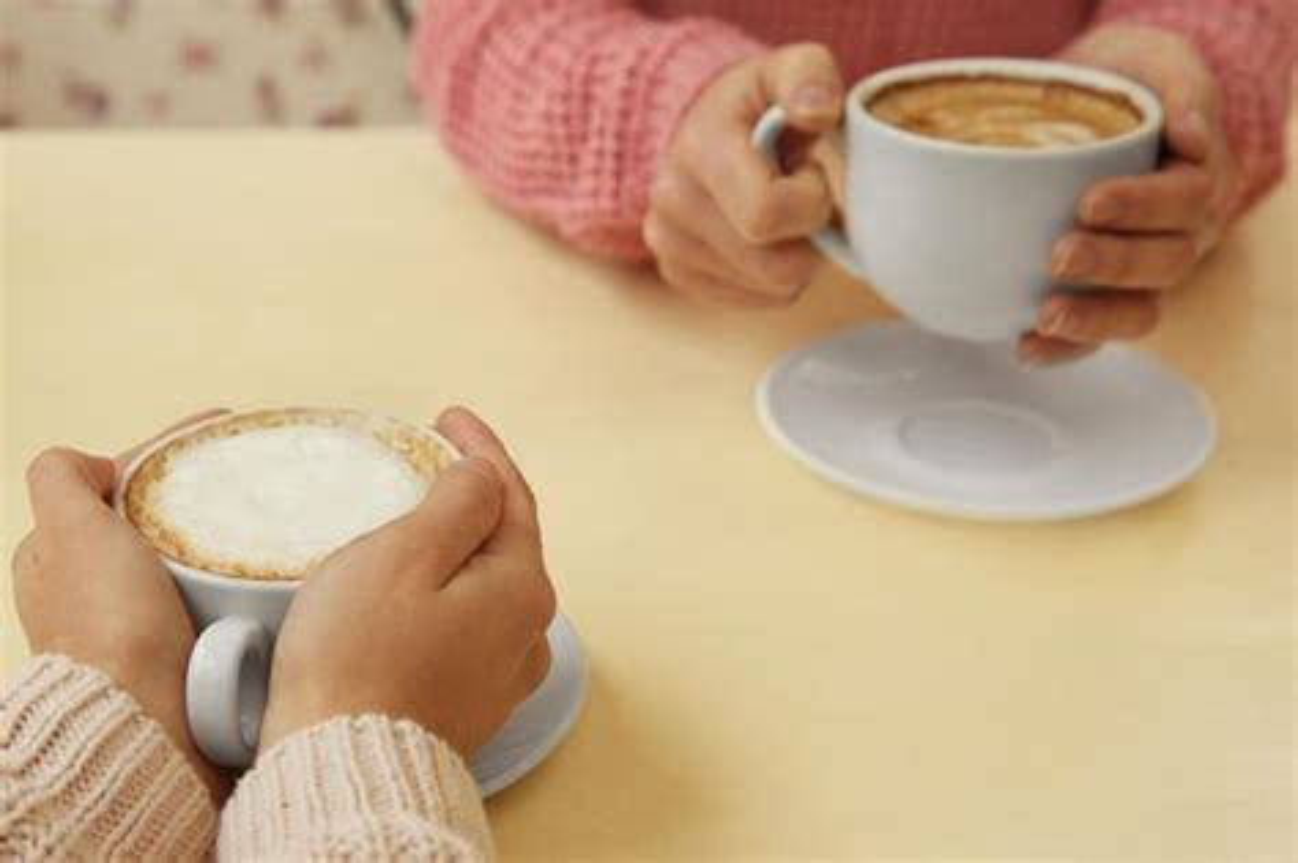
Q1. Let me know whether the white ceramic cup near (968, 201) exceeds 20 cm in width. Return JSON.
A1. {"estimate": false}

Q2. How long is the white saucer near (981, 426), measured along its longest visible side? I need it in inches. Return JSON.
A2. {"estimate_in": 6.6}

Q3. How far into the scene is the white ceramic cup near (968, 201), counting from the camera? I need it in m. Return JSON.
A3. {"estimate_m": 0.983}

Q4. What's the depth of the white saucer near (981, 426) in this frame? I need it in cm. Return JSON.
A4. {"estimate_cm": 106.6}

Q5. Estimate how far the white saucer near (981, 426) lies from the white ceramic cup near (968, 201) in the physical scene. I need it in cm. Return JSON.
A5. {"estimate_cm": 11.3}

